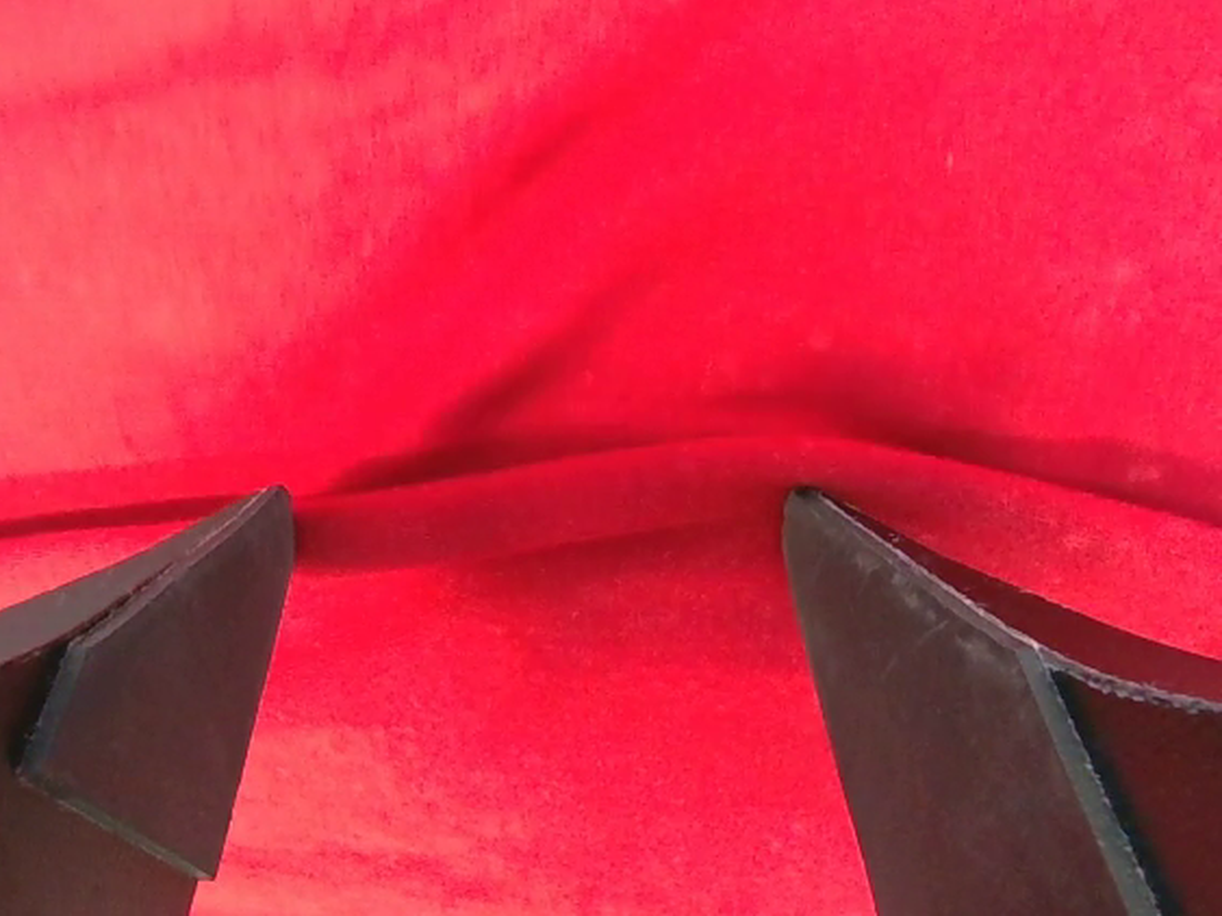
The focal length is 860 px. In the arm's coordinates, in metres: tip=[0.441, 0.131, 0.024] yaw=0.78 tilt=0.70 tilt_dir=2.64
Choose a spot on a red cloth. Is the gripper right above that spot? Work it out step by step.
Red cloth: at (530, 220)
Spot straight below the gripper: (537, 509)
Offset right in the image ≈ -0.002 m
Offset up in the image ≈ 0.049 m
Image right, in the arm's axes = (cos(yaw), sin(yaw)) = (cos(0.78), sin(0.78)) = (0.711, 0.703)
Image up, in the arm's axes = (-sin(yaw), cos(yaw)) = (-0.703, 0.711)
Move = offset right × image right + offset up × image up = -0.002 × (0.711, 0.703) + 0.049 × (-0.703, 0.711) = (-0.036, 0.033) m
New position = tip + move = (0.441, 0.131) + (-0.036, 0.033) = (0.405, 0.164) m
Length of the move = √((-0.036)² + 0.033²) = 0.049 m
Lined up (within 0.02 m)? 0.049 ≥ 0.02, so no
